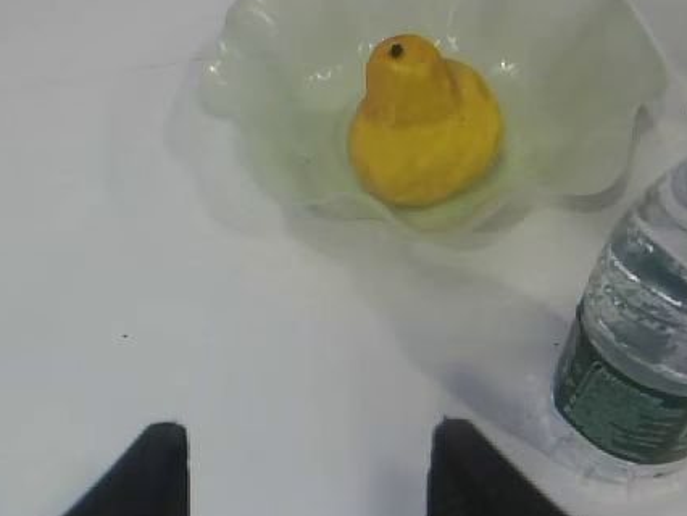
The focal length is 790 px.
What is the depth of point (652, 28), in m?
0.47
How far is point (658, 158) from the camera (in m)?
0.41
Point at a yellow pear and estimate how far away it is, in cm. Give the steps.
Position in the image: (424, 126)
Edge pixels: (406, 207), (446, 60)
Size in pixels = sqrt((446 - 406)^2 + (207 - 60)^2) = 152 px
True size: about 7.0 cm
Depth = focal length * true size / size in pixels = 790 * 7.0 / 152 = 36.4 cm
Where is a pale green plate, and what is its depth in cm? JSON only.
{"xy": [278, 21], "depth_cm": 43.6}
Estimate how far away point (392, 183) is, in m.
0.37
